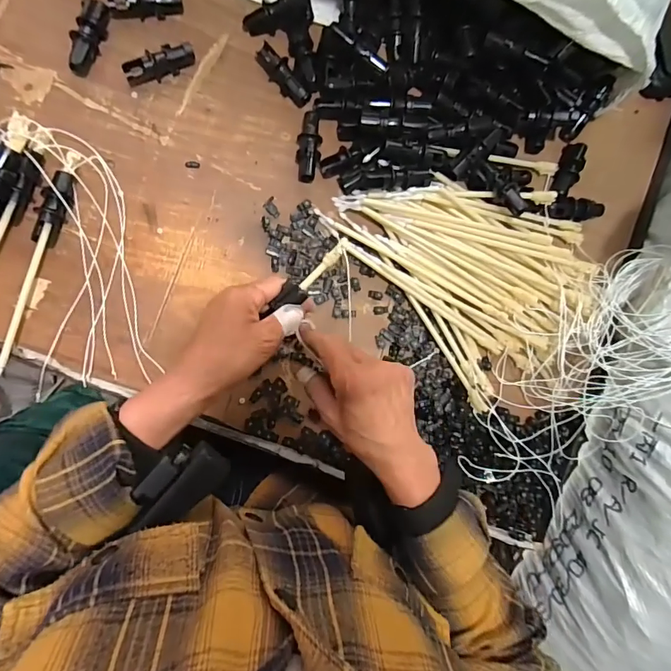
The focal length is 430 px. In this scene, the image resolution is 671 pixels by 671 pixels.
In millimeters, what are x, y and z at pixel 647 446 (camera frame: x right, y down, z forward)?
(321, 114, 445)

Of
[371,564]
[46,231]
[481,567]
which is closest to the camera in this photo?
[371,564]

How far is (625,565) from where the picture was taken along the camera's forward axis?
0.452 metres

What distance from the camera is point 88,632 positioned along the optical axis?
200 mm

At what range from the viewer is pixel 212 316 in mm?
321

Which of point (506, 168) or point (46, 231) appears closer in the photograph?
point (46, 231)

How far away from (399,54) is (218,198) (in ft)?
0.805

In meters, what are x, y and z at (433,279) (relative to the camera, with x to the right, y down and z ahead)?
(0.102, -0.059, 0.453)

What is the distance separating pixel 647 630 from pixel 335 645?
40.0 centimetres

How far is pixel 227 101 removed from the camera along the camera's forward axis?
439 mm

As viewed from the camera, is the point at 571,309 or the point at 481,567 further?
the point at 571,309

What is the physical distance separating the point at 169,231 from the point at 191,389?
0.655 feet

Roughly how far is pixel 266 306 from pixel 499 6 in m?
0.359

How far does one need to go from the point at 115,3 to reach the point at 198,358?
36.6 cm

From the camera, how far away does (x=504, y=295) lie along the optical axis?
44.7 centimetres

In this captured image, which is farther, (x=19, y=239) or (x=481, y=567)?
(x=19, y=239)

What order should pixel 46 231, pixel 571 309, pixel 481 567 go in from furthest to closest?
pixel 571 309, pixel 46 231, pixel 481 567

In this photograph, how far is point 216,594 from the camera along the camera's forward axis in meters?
0.225

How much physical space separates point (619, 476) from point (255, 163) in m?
0.511

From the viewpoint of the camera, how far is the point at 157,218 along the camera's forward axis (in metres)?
0.419

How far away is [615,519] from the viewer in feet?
1.531

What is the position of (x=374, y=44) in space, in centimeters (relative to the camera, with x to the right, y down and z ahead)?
(4.1, -30.1, 44.7)

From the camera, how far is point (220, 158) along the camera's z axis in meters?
0.436
